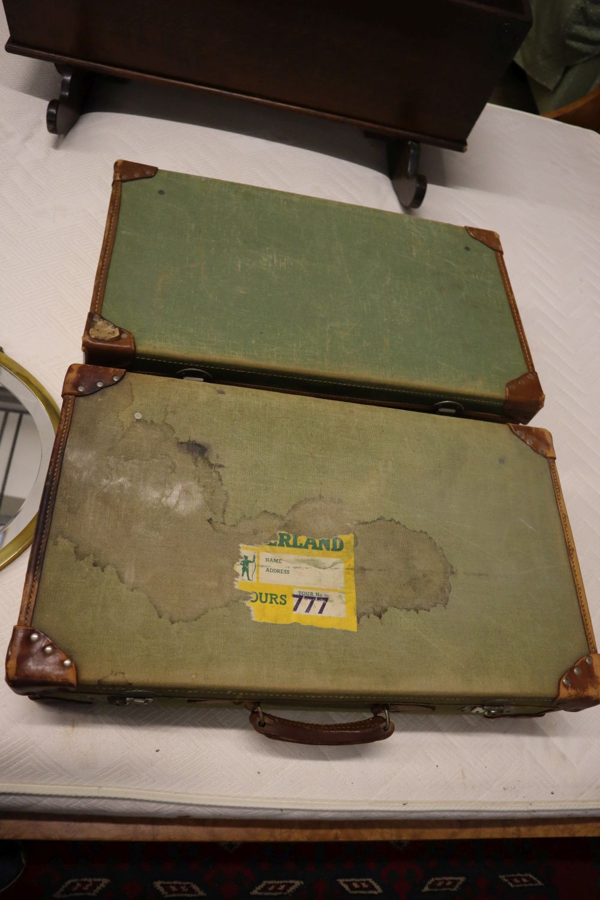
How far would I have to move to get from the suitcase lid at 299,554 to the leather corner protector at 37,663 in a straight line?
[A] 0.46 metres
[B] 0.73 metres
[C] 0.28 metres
[C] 0.28 metres
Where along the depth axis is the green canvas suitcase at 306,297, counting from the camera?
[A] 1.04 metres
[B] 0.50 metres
[A] 1.04 metres
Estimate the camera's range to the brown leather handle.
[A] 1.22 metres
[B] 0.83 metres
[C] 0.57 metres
[B] 0.83 metres
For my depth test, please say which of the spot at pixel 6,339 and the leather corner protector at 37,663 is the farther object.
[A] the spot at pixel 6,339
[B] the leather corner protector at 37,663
[A] the spot at pixel 6,339
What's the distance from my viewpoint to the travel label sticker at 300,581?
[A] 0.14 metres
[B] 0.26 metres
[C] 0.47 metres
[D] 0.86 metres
[D] 0.86 metres
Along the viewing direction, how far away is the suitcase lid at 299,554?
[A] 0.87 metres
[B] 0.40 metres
[A] 0.87 metres
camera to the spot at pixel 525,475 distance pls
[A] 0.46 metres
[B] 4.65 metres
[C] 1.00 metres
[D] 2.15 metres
[C] 1.00 metres
